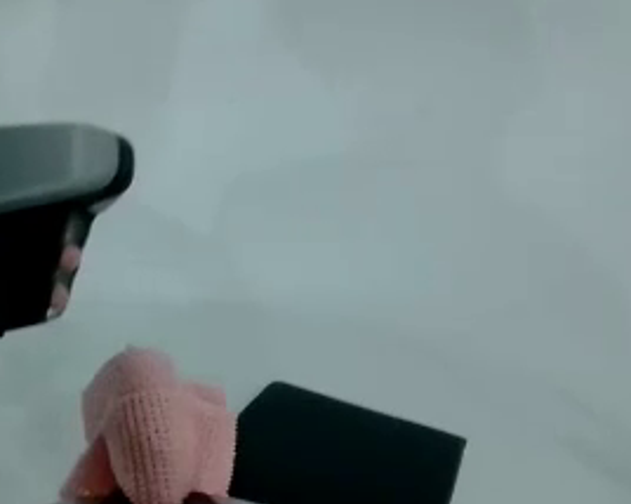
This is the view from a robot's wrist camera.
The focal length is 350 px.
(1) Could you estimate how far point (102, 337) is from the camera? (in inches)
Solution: Roughly 17.0 in from the viewpoint.
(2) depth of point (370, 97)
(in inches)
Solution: The camera is 14.2 in from point (370, 97).
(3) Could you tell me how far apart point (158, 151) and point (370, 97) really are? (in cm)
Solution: Best guess: 24.1 cm.
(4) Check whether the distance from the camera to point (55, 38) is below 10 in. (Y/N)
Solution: N.
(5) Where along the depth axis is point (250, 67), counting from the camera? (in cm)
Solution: Looks like 36.2 cm.
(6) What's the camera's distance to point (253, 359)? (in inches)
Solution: I'd say 18.0 in.
